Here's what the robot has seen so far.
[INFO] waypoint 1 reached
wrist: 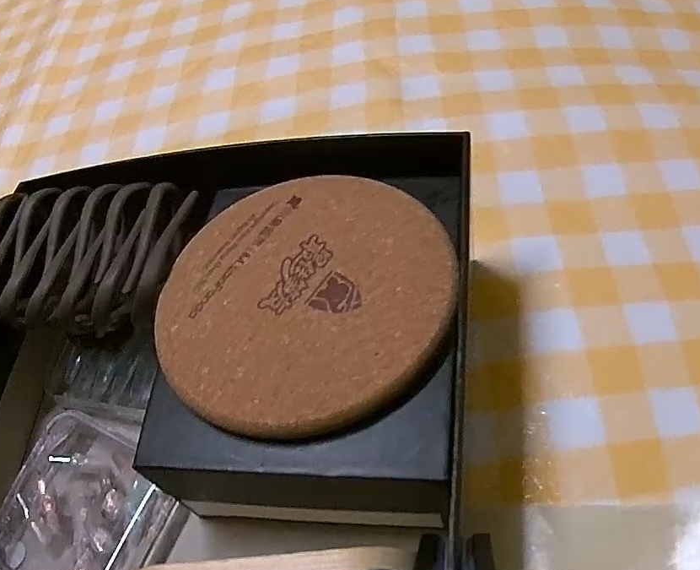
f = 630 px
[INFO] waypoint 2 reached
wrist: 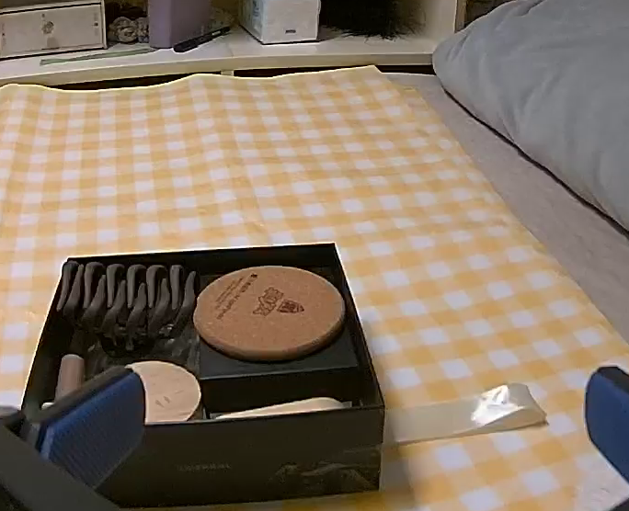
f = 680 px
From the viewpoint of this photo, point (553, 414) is 425 millimetres away.
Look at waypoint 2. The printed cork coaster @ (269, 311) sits 433 millimetres from the camera.
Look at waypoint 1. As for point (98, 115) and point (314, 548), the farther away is point (98, 115).
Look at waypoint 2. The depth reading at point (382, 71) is 957 millimetres.
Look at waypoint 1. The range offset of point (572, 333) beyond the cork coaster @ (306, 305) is 42 millimetres.
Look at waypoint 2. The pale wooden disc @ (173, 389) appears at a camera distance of 404 millimetres.
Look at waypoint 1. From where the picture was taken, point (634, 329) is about 223 millimetres away.
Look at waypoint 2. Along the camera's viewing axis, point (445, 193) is 681 millimetres out.
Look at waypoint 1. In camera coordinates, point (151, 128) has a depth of 349 millimetres.
